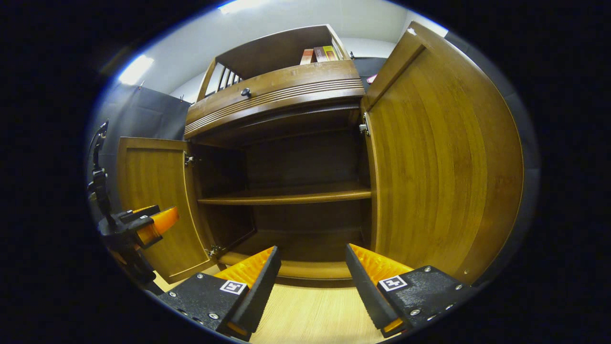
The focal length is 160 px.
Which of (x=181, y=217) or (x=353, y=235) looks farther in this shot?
(x=353, y=235)

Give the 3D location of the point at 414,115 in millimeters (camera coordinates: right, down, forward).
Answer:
(120, -76, 126)

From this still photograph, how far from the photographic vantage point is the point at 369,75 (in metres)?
0.728

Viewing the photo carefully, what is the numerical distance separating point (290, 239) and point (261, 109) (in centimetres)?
65.1

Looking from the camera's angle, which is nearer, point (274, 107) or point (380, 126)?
point (380, 126)

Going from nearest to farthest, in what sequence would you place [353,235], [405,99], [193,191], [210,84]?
1. [405,99]
2. [193,191]
3. [353,235]
4. [210,84]

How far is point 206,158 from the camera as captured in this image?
50.9cm

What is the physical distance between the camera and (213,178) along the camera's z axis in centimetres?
54.4

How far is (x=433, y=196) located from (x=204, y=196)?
0.637m

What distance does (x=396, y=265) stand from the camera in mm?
84

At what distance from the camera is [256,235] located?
2.459ft

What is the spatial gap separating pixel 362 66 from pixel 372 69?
0.243ft

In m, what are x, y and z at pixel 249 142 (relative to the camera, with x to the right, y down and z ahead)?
(-0.283, -0.189, 0.702)

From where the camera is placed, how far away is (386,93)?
17.3 centimetres

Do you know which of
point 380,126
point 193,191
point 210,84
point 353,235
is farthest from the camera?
point 210,84

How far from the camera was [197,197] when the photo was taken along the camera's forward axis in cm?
44.2

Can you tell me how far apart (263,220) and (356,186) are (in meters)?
0.590

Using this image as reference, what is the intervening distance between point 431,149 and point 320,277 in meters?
0.485

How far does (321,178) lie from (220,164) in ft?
1.554

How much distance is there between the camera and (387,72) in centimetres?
13.8

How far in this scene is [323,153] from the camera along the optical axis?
0.714 meters

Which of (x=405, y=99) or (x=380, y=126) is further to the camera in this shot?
(x=380, y=126)

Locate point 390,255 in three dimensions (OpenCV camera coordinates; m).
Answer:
(0.151, 0.164, 0.210)
